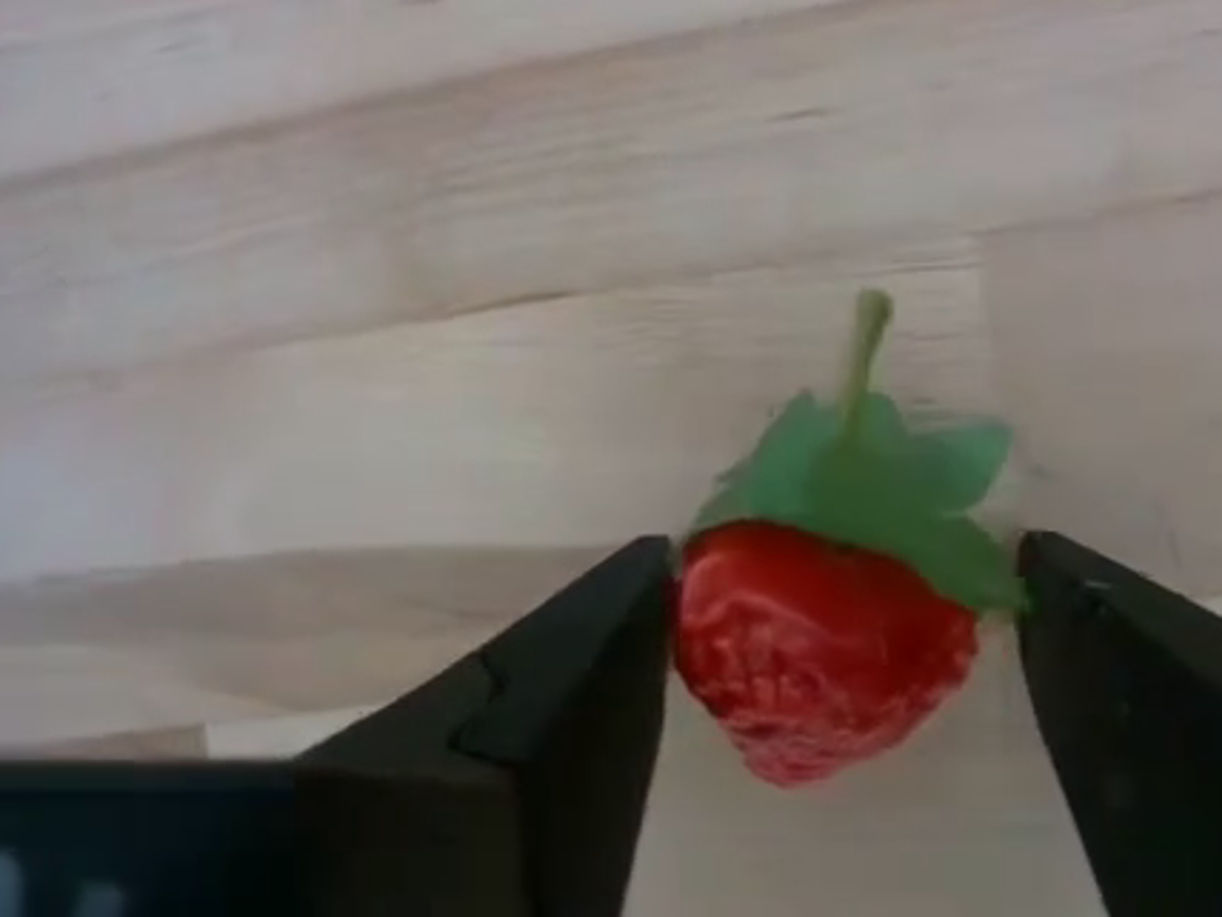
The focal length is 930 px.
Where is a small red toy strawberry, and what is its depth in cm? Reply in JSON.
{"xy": [846, 572], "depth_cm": 9.6}
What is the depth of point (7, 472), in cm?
11.8
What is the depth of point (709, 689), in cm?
9.5
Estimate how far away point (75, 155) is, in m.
0.119
